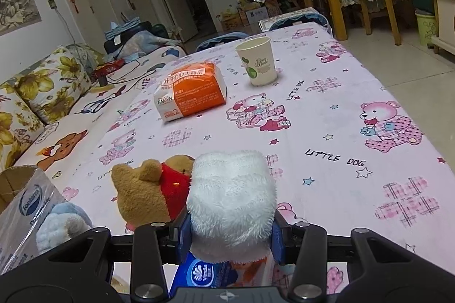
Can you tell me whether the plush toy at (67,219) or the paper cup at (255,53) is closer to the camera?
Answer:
The plush toy.
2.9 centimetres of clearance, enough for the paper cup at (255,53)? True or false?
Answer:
False.
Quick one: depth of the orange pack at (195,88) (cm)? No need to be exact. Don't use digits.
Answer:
Forty-one centimetres.
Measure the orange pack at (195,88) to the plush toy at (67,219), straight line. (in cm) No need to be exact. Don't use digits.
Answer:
Twenty-seven centimetres.
